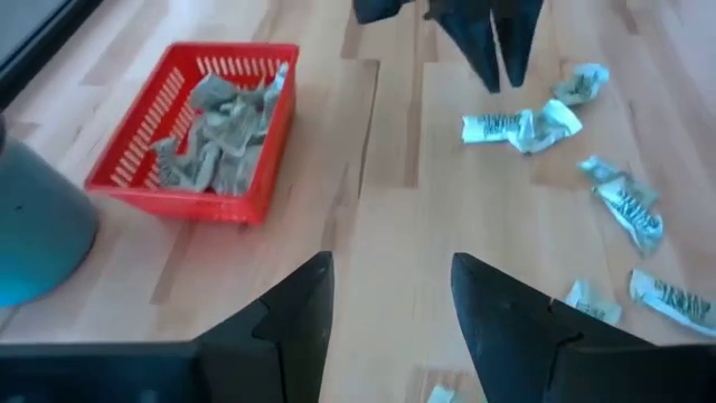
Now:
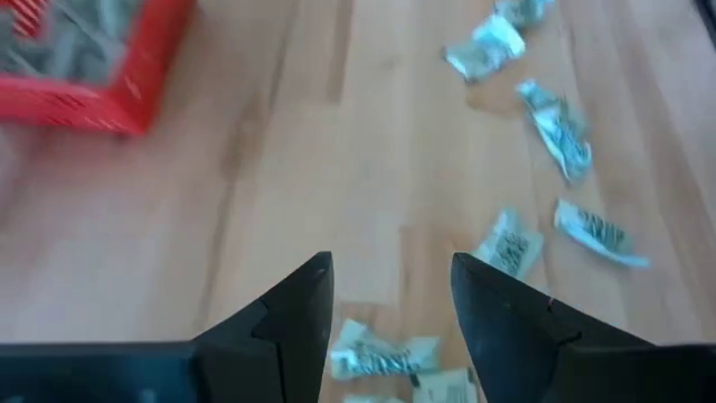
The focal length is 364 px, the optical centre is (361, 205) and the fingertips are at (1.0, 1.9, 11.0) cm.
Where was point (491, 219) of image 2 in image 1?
[565, 289]
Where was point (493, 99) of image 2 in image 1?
[555, 174]
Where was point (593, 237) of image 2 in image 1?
[674, 308]
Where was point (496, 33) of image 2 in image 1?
[553, 114]
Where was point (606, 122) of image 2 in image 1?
[677, 193]
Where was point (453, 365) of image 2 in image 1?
out of view
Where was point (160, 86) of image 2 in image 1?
[273, 183]
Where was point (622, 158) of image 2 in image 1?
[700, 226]
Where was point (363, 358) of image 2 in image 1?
out of view
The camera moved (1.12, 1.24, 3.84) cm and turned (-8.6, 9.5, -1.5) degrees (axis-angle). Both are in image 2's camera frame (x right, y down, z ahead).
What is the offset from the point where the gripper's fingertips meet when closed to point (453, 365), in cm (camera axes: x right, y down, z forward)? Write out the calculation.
Same point in image 1: out of view, so can't triangulate
Depth ≈ 18.5 cm
Right of the camera = (x - centre x) * depth / focal length = (453 - 361) * 18.5 / 364 = 4.7 cm
Down from the camera = (y - centre y) * depth / focal length = (365 - 205) * 18.5 / 364 = 8.1 cm
From the fingertips = (right, down, depth) - fingertips = (4.7, 8.1, 18.5) - (1.0, 1.9, 11.0) = (3.7, 6.2, 7.5) cm
Between the fingers? no
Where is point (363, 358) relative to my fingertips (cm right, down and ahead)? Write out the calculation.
Same point in image 1: out of view, so can't triangulate
Depth ≈ 17.5 cm
Right of the camera = (x - centre x) * depth / focal length = (363 - 361) * 17.5 / 364 = 0.1 cm
Down from the camera = (y - centre y) * depth / focal length = (358 - 205) * 17.5 / 364 = 7.4 cm
From the fingertips = (right, down, depth) - fingertips = (0.1, 7.4, 17.5) - (1.0, 1.9, 11.0) = (-0.9, 5.5, 6.5) cm
Between the fingers? no
